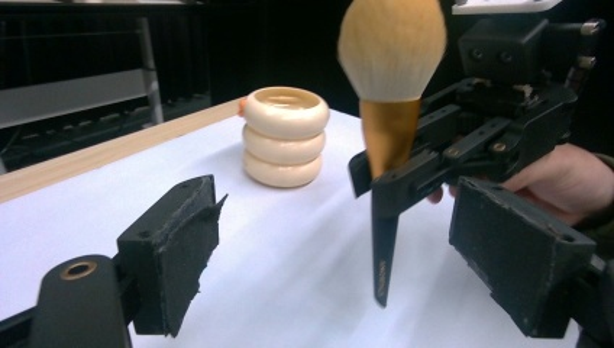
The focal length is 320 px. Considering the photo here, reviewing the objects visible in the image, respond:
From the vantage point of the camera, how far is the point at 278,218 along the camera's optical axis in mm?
337

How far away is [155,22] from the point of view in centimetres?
176.9

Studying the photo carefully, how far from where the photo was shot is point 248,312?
242mm

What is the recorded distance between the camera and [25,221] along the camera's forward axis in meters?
0.30

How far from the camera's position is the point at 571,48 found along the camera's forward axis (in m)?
0.17

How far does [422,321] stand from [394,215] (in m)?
0.14

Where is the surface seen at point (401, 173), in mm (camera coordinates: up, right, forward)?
(1, 48, 159)

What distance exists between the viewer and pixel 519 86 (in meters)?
0.18

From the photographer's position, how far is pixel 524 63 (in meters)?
0.17

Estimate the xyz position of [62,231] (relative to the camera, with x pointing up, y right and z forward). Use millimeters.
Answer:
(-53, -227, 289)

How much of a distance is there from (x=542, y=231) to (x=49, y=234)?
0.36 m

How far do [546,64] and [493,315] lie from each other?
0.659 feet

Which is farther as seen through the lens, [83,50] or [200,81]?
[200,81]

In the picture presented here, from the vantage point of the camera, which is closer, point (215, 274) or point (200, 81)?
point (215, 274)

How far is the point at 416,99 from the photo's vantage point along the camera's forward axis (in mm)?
159

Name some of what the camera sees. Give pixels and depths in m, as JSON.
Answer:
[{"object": "brush", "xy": [387, 109], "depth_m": 0.159}, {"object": "holder", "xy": [286, 138], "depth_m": 0.344}]

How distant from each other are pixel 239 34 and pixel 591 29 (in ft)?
4.82

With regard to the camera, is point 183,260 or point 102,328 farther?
point 183,260
